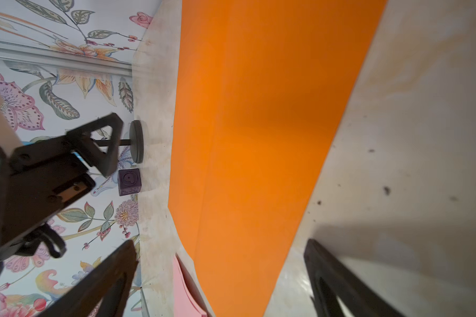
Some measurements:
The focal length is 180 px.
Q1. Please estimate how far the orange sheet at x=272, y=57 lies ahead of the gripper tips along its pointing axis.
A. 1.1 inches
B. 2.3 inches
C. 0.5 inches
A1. B. 2.3 inches

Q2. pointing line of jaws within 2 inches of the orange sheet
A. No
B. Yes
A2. A. No

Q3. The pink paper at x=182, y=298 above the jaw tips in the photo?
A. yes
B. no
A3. B. no

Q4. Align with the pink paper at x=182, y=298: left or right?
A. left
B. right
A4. A. left

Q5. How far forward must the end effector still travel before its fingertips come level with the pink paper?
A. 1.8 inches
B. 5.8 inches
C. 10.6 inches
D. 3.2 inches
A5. D. 3.2 inches

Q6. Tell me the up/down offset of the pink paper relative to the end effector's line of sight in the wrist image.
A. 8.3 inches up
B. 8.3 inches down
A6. B. 8.3 inches down

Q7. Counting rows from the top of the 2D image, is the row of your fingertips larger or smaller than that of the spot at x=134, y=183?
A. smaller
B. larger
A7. B. larger

